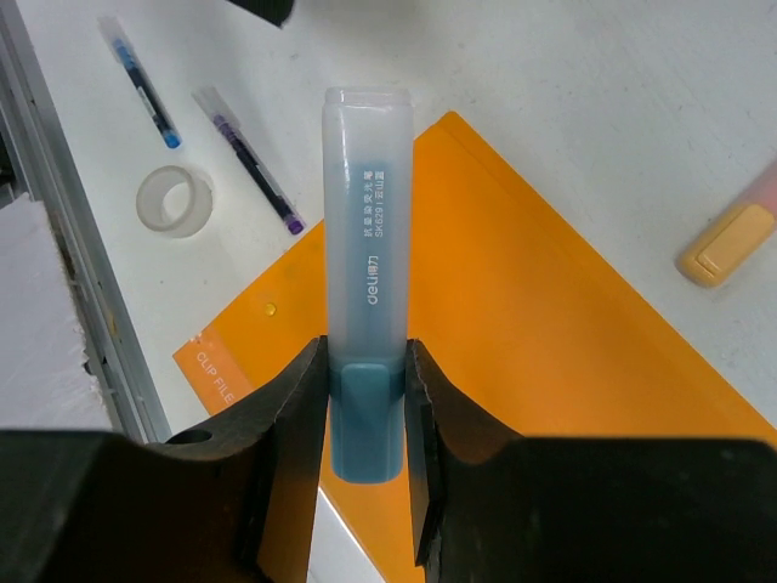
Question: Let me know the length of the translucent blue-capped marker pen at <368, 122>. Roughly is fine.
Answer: Roughly 110 mm.

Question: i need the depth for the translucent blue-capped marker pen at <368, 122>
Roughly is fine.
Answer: Roughly 121 mm.

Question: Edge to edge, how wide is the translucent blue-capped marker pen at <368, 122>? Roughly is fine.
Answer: Roughly 22 mm.

